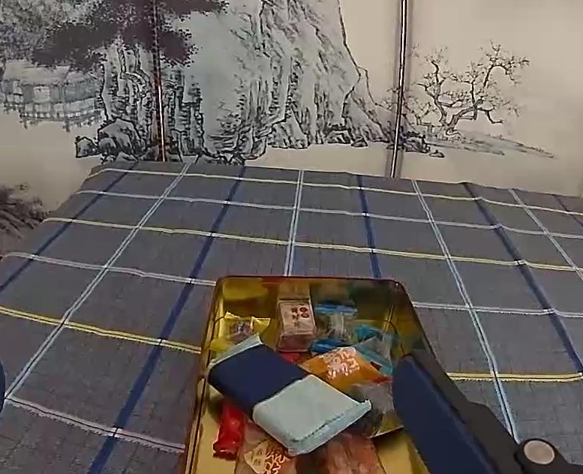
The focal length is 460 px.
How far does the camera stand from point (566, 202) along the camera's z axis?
2.656 ft

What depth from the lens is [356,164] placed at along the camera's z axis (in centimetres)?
97.3

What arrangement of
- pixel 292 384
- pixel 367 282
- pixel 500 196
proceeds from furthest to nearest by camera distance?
pixel 500 196
pixel 367 282
pixel 292 384

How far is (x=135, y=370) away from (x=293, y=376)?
14.1 cm

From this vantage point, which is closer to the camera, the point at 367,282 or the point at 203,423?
the point at 203,423

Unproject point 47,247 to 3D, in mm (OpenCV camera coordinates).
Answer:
(-313, 15, 539)

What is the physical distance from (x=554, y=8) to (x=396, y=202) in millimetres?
586

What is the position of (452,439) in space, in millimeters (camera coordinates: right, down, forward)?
(36, 42, 87)

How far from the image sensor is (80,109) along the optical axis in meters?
0.89

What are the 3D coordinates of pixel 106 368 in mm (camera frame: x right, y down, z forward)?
(-155, 116, 365)

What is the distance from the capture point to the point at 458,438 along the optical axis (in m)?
0.09

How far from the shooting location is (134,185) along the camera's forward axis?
2.447 ft

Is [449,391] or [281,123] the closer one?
[449,391]

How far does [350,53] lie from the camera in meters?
0.87

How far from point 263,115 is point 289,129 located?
60 millimetres

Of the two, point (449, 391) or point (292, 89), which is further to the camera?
point (292, 89)

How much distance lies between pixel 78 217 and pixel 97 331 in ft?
0.90

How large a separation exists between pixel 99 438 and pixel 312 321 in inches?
8.19

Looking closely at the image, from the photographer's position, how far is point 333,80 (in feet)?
2.93

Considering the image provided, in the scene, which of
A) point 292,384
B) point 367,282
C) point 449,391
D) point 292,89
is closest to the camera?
point 449,391

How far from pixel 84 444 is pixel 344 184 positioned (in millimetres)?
614

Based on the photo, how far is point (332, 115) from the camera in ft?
3.04

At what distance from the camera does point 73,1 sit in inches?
30.67
